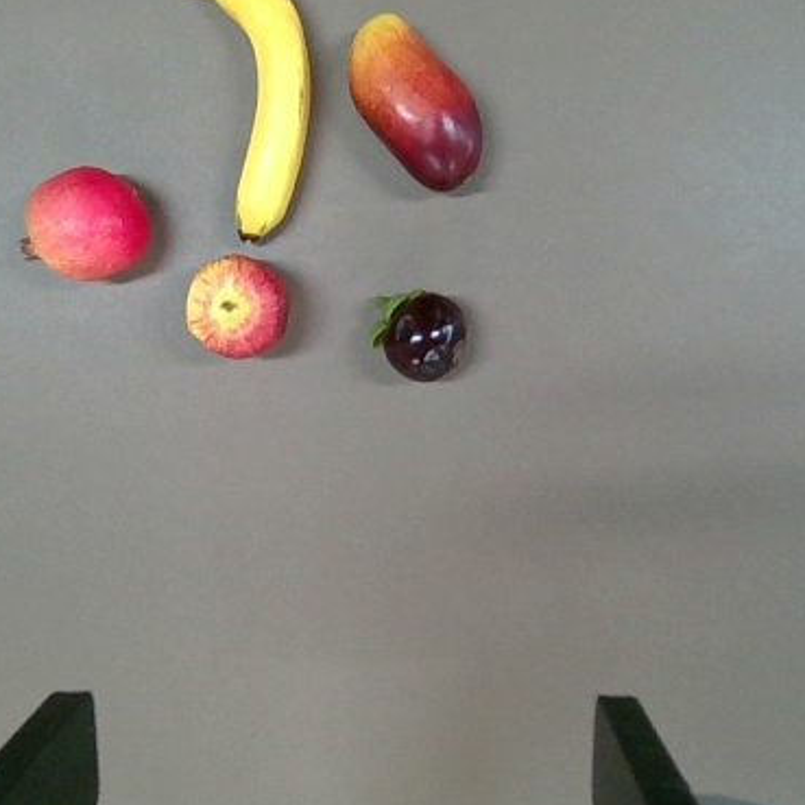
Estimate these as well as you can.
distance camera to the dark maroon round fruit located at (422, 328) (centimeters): 57.0
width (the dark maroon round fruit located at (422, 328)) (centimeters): 6.3
